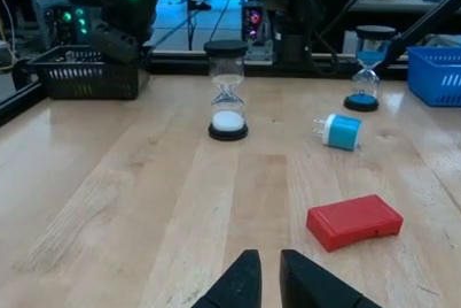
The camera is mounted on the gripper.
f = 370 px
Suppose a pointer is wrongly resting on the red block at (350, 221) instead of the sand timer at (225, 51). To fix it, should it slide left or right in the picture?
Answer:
left
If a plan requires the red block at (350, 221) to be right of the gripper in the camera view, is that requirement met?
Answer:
yes
